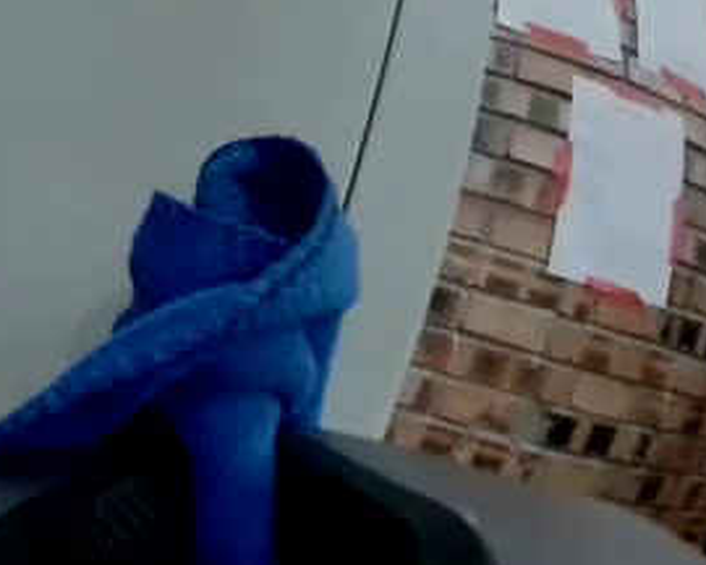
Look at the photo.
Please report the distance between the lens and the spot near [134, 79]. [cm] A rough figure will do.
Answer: 11 cm
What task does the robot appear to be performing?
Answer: Possibly handling or wiping with fabric
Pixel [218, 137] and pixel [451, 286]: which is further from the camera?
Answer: pixel [451, 286]
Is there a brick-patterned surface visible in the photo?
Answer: Yes, a brick-patterned surface is visible on the right side.
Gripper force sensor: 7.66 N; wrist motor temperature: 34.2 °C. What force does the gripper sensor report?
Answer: The gripper force sensor reports 7.66 N.
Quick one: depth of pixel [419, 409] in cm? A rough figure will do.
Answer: 57 cm
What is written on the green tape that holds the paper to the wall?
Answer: The tape is red, not green.
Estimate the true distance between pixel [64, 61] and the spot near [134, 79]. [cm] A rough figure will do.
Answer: 4 cm
